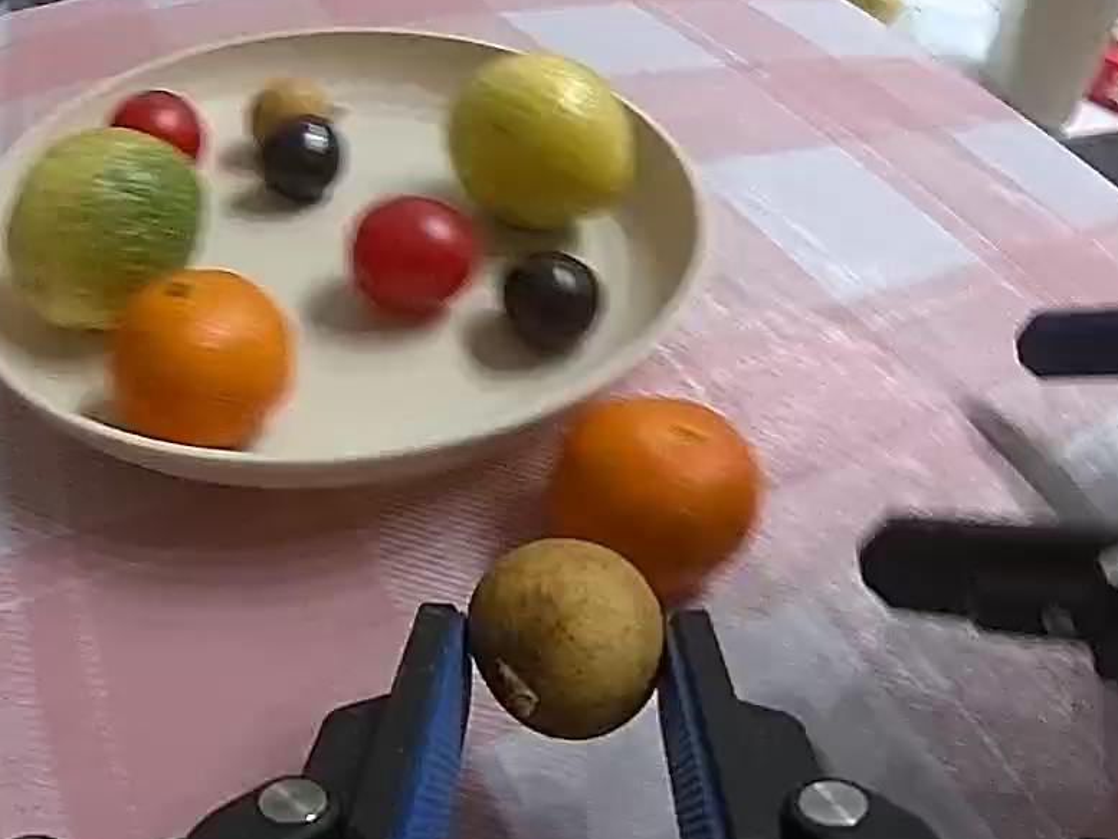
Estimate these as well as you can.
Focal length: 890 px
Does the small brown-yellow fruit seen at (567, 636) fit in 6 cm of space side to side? Yes.
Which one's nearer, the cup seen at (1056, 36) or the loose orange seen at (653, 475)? The loose orange is in front.
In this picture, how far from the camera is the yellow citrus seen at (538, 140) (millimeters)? I'd estimate 216 mm.
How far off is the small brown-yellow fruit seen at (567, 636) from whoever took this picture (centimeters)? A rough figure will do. I'd say 11 cm.
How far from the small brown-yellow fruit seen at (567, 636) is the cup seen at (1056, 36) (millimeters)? About 664 mm.
